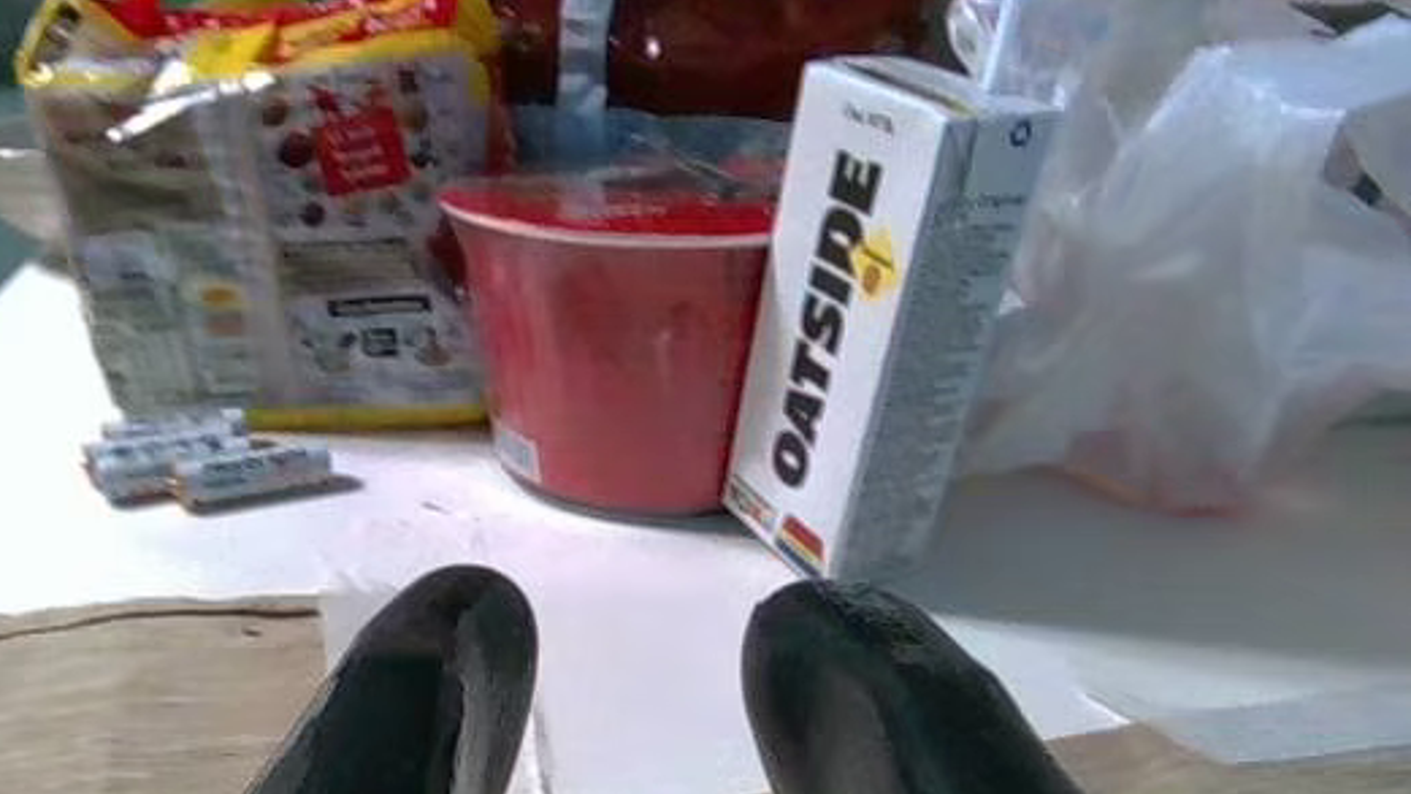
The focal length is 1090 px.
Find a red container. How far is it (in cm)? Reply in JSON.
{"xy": [613, 280], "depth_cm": 27.3}
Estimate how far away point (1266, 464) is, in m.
0.281
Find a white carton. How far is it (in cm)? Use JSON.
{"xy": [908, 166], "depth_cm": 21.9}
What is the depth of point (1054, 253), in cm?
25.1
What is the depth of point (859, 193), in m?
0.233
